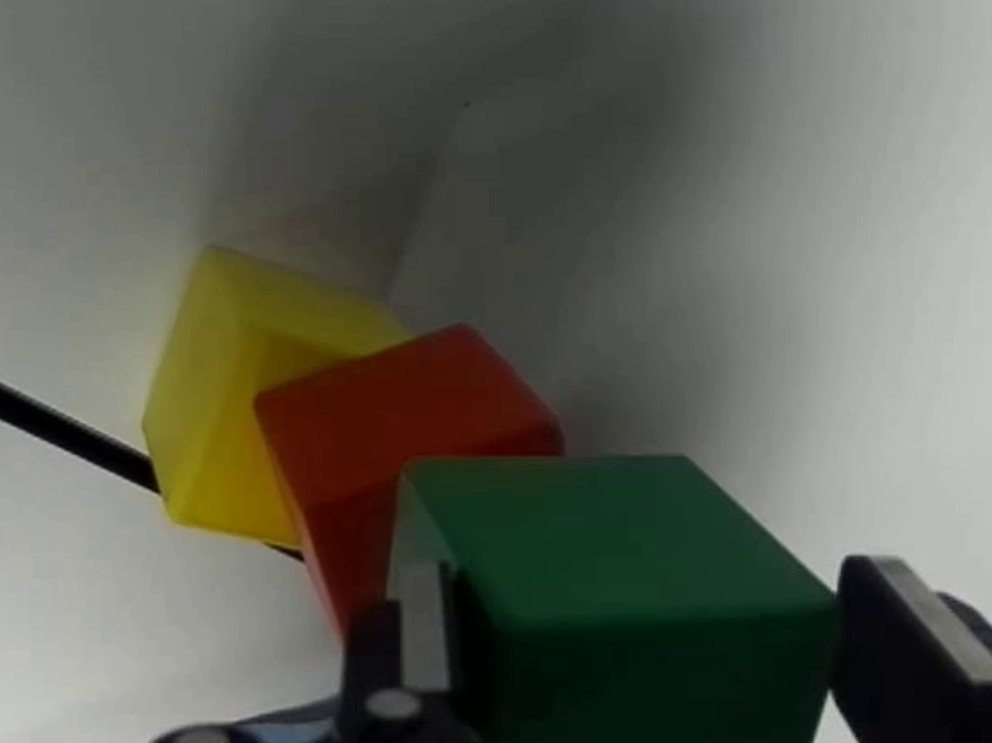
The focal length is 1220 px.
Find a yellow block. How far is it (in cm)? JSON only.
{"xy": [274, 327], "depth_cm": 25.1}
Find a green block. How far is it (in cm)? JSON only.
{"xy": [646, 615], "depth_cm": 15.1}
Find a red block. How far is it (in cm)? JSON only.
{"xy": [416, 402], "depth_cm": 23.5}
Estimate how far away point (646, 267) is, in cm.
32.9
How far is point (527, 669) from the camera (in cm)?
15.0
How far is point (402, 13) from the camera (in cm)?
27.8
